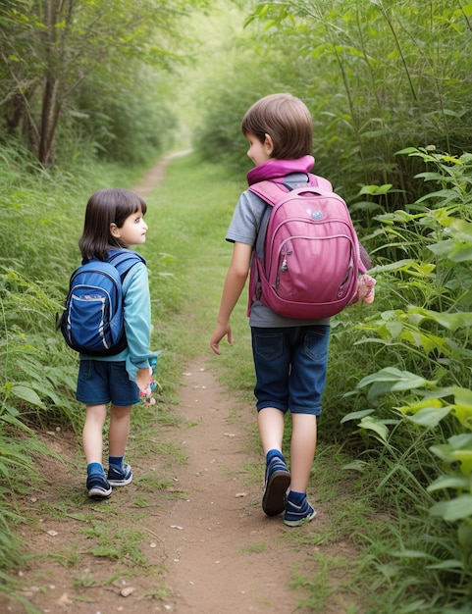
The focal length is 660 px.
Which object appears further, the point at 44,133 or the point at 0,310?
the point at 44,133

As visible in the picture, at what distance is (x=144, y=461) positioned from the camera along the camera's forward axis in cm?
357

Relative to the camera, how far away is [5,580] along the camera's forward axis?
2.22 m

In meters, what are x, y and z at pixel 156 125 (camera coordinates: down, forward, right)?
(-6.92, 25.06, -3.02)

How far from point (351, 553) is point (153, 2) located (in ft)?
27.7

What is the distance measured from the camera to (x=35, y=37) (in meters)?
7.55

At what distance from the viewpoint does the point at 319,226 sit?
2568mm

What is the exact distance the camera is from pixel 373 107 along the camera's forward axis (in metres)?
4.89

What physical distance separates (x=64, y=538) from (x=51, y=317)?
1.95 m

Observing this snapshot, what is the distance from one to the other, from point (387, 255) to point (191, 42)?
25.3 feet

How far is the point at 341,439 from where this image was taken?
3.47 m

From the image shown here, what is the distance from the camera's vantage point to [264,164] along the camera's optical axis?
2.78 m

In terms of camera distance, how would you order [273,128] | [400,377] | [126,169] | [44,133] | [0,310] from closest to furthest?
[400,377] < [273,128] < [0,310] < [44,133] < [126,169]

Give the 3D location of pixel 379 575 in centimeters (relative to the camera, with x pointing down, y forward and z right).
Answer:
(91, 224, 49)

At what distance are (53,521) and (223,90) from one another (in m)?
19.4

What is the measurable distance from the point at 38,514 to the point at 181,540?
2.00 feet

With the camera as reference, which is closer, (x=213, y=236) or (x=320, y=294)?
(x=320, y=294)

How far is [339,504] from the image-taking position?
9.41ft

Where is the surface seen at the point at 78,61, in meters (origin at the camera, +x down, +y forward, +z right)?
(-3.21, 8.60, -2.05)

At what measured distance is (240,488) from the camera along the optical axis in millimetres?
3312

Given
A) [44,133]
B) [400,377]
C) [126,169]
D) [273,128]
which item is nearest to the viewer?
[400,377]

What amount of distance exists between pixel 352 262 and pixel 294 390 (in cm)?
62

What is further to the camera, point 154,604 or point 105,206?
point 105,206
